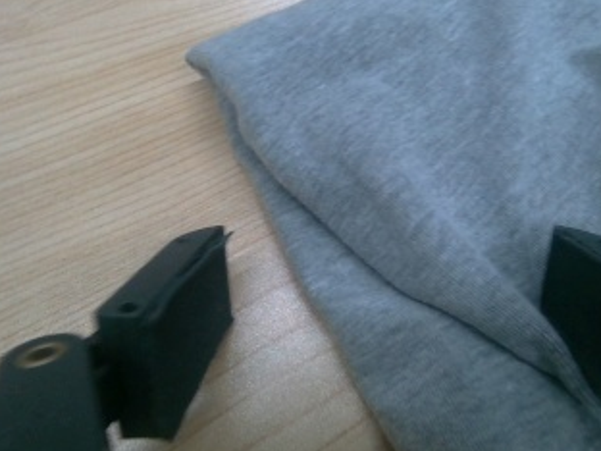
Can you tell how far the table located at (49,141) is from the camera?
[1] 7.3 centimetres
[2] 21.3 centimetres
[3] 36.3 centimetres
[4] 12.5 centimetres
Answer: [4] 12.5 centimetres
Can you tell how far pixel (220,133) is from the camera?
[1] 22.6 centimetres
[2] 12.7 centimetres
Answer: [2] 12.7 centimetres
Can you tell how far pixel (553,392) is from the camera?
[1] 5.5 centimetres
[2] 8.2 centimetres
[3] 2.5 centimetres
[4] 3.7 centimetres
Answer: [2] 8.2 centimetres
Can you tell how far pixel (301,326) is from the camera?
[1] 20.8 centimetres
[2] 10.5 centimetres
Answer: [2] 10.5 centimetres
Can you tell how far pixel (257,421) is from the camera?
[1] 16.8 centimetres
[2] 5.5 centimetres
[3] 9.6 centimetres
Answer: [3] 9.6 centimetres
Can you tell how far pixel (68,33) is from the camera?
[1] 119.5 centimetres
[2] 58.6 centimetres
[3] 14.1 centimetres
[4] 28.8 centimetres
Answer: [3] 14.1 centimetres
